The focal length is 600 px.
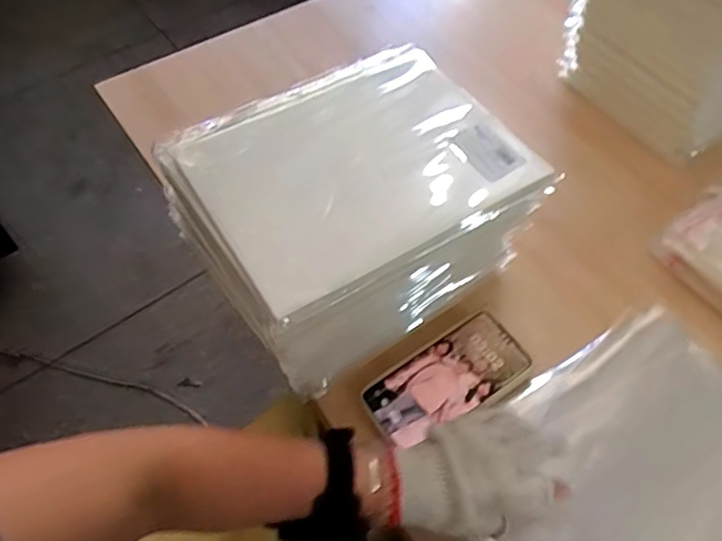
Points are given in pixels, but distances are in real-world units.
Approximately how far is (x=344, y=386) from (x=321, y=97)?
0.268 meters

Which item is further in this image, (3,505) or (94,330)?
(94,330)

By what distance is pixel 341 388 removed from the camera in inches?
22.49

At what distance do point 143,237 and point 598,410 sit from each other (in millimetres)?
1656

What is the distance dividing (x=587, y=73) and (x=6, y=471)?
785mm

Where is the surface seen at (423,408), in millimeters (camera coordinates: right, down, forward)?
(59, 131, 571)

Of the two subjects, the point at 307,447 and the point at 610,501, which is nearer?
the point at 307,447

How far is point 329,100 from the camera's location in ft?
1.808

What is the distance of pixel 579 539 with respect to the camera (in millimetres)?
520

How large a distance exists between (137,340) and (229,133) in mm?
1139

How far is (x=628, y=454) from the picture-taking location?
22.17 inches

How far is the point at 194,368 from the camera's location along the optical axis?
4.959 feet

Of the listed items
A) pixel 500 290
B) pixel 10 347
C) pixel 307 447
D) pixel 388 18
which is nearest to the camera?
pixel 307 447

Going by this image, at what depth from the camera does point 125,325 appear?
1547mm

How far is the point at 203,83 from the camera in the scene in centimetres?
92.5

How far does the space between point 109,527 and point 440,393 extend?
1.018ft

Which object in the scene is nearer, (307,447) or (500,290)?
(307,447)

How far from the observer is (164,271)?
159.2 cm

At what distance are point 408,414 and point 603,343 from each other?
0.226m

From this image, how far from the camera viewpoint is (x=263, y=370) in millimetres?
1500

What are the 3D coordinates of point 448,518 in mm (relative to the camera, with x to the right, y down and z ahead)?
(67, 189, 460)

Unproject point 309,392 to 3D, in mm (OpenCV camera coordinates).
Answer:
(-49, 117, 576)

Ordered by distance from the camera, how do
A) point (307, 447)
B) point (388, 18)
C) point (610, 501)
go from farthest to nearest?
1. point (388, 18)
2. point (610, 501)
3. point (307, 447)
